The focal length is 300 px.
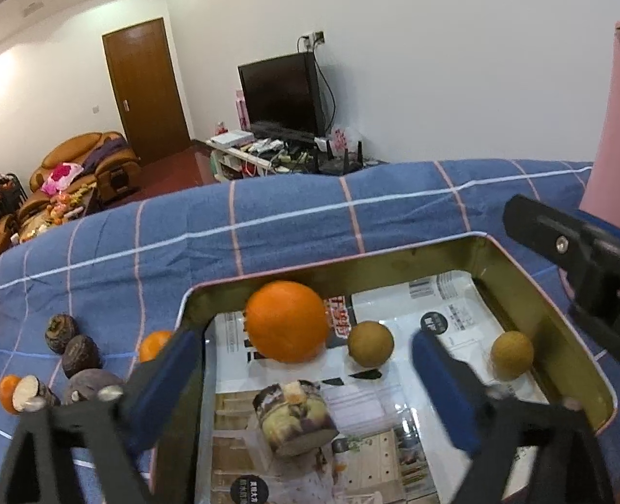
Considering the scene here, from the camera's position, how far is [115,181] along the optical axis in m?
2.558

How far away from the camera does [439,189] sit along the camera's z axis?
220 millimetres

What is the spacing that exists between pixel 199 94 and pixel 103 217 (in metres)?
3.503

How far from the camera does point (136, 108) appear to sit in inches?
125.64

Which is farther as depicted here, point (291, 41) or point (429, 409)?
point (291, 41)

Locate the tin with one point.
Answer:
(568, 332)

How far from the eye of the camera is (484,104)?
0.798 metres

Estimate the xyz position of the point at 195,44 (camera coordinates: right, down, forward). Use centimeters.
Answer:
(-125.0, -229.9, 251.2)

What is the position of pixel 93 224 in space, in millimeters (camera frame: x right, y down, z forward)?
(-213, -27, 235)

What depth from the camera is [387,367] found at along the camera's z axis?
15.9cm

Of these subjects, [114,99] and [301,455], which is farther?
[114,99]

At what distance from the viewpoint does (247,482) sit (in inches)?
4.39

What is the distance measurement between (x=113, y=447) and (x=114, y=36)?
15.000 ft

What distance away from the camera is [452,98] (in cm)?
88.9

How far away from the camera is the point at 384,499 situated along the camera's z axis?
0.098m

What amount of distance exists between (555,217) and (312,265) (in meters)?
0.133

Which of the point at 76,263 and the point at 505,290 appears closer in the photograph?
the point at 505,290

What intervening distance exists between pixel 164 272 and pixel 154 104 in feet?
13.925
